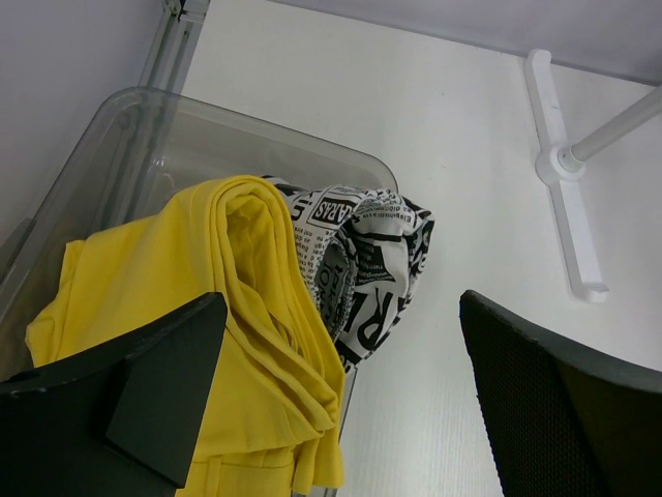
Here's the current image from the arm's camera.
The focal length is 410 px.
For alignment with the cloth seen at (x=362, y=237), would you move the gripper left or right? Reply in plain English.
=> The cloth seen at (x=362, y=237)? right.
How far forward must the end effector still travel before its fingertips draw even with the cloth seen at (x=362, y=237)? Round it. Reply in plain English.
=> 13 centimetres from the fingertips.
